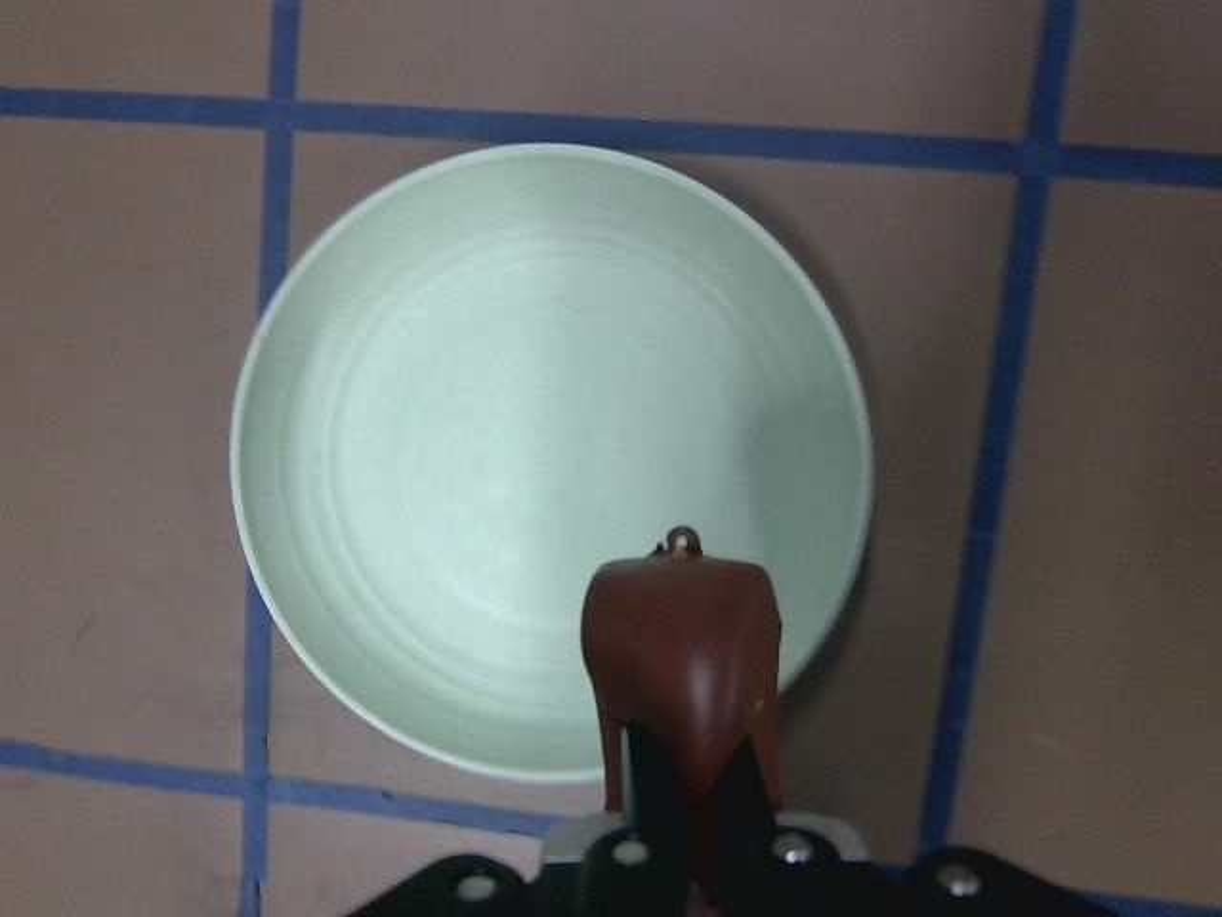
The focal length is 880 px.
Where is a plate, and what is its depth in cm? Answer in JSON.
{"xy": [545, 354], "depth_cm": 28.1}
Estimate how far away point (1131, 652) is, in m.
0.275
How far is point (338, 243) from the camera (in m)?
0.262
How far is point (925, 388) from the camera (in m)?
0.272
